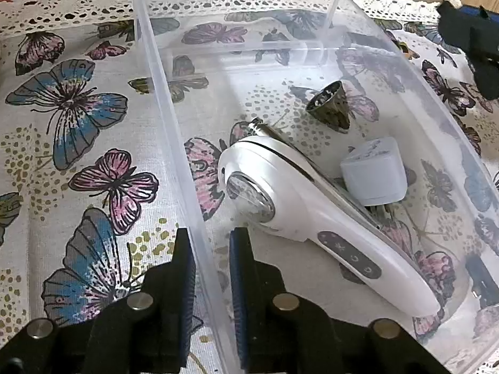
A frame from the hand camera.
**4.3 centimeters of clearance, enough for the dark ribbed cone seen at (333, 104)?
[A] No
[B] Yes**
[B]

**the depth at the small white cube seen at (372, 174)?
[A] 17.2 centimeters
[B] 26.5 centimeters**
[A]

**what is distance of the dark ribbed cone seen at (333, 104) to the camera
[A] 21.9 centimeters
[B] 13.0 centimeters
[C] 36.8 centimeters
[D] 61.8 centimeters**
[A]

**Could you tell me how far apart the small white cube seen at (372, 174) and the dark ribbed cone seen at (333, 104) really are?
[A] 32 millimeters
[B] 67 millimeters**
[B]

